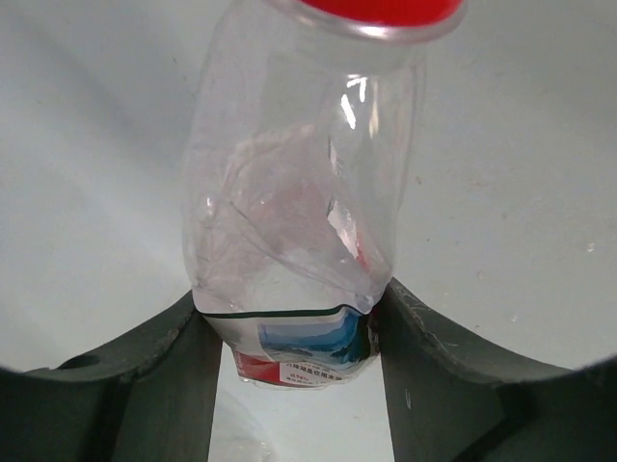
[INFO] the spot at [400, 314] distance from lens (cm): 10
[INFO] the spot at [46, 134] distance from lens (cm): 33
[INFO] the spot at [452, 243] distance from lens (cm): 29
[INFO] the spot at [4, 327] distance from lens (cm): 35
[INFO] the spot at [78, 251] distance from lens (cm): 33
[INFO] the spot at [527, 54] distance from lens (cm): 27
